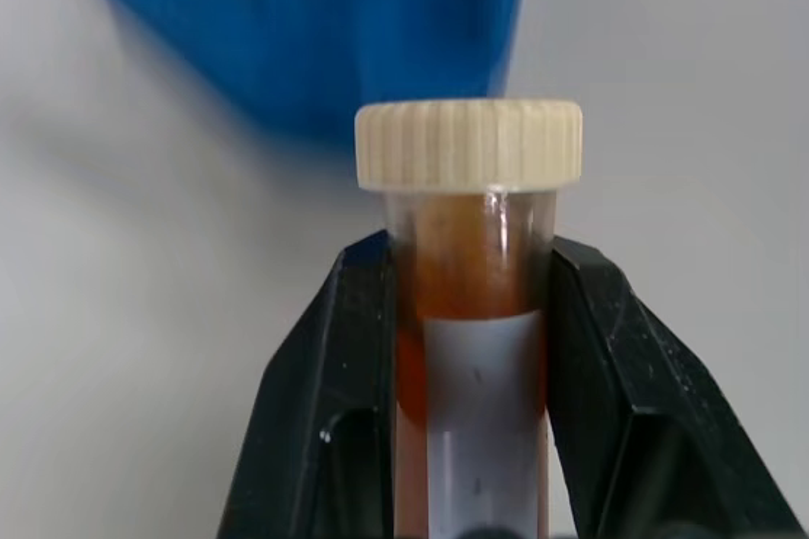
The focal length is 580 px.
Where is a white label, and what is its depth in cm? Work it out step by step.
Pixel: (482, 363)
Opposite edges: (428, 431), (538, 428)
Apparent size = √((538 - 428)² + (431 - 428)²) = 110 px
True size ≈ 1.6 cm
Depth = focal length × true size / apparent size = 580 × 1.6 / 110 = 8.4 cm
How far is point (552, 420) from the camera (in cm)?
8.7
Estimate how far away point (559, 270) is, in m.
0.086
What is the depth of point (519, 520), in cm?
8.5
